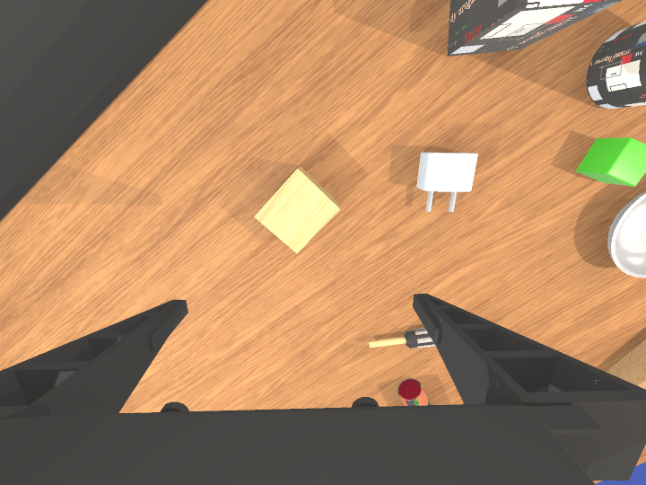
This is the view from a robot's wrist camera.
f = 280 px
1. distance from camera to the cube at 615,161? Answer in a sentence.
Measured from the camera, the cube at 615,161 is 20.5 cm away.
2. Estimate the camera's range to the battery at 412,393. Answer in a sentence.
The distance from the camera to the battery at 412,393 comes out to 28.5 cm.
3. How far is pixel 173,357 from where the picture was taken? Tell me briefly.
In camera coordinates, pixel 173,357 has a depth of 28.8 cm.
